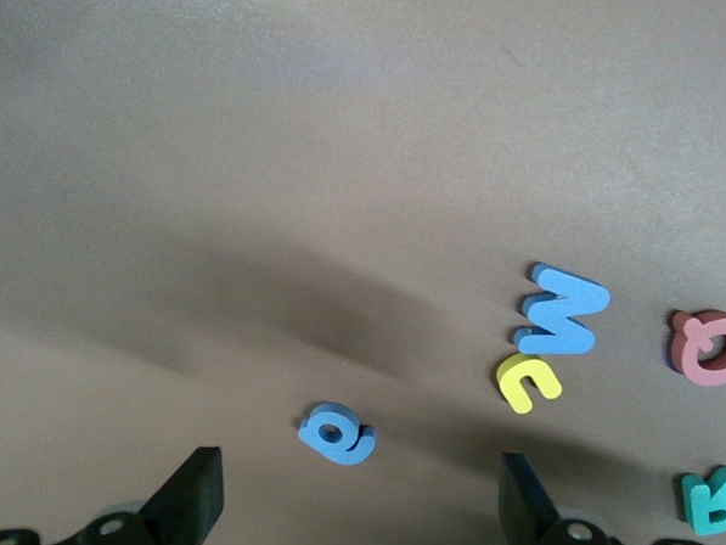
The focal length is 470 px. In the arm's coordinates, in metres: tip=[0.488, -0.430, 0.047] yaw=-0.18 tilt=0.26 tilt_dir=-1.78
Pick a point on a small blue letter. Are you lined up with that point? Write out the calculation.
Small blue letter: pixel (337, 432)
Where the gripper would land: (369, 392)
Gap right in the picture ~ -0.016 m
Gap up in the picture ~ -0.021 m
Picture right, in the arm's axes = (cos(yaw), sin(yaw)) = (cos(-0.18), sin(-0.18)) = (0.984, -0.179)
Picture up, in the arm's axes = (-sin(yaw), cos(yaw)) = (0.179, 0.984)
Move = gap right * picture right + gap up * picture up = -0.016 * (0.984, -0.179) + (-0.021) * (0.179, 0.984) = (-0.020, -0.018) m
Target = tip + move = (0.488, -0.430) + (-0.020, -0.018) = (0.468, -0.448) m
Length of the move = sqrt((-0.020)**2 + (-0.018)**2) = 0.027 m
Lined up (within 0.02 m)? 0.027 >= 0.02, so no
